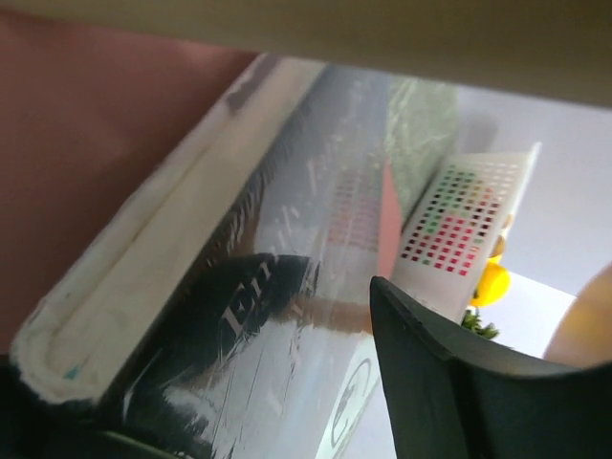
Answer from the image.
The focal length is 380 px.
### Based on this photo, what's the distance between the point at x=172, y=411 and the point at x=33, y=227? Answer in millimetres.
About 59 mm

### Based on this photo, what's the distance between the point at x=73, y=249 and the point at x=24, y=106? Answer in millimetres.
About 37 mm

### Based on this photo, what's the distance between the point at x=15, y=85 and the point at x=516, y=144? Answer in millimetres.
About 548 mm

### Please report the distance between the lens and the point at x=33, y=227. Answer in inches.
About 3.5 in

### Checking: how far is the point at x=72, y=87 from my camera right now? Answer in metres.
About 0.086 m

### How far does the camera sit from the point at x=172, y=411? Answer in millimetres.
About 101 mm

